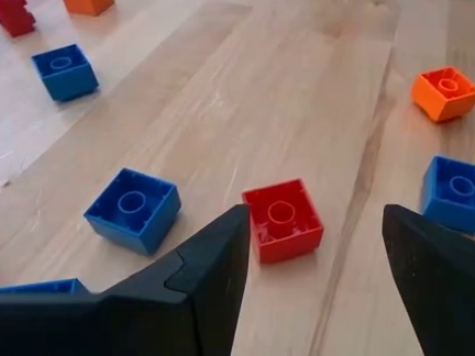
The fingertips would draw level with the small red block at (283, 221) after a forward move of 7 centimeters.
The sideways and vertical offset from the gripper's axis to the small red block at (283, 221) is 1 centimeter left and 4 centimeters down.
